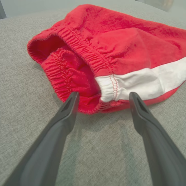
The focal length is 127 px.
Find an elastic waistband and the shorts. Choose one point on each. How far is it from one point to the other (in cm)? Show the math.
Elastic waistband: at (79, 46), depth ≈ 11.9 cm
Shorts: at (116, 46), depth ≈ 12.3 cm
Offset across the image ≈ 3.5 cm
Depth offset = 12.3 − 11.9 = 0.4 cm
Total distance = √(offset across the image² + depth offset²) = √(3.5² + 0.4²) = 3.5 cm
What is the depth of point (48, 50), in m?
0.155
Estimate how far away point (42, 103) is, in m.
0.141
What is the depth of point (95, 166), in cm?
11.5
